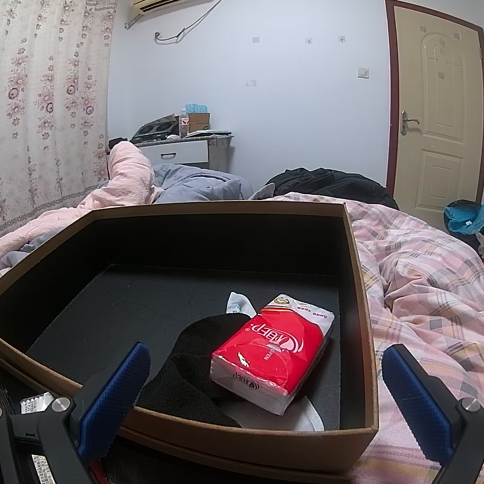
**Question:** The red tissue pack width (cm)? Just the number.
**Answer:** 5.3

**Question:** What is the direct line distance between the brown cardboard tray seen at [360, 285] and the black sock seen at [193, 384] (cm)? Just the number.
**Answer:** 12.5

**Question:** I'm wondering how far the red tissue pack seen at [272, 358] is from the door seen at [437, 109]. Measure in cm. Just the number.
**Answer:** 219.1

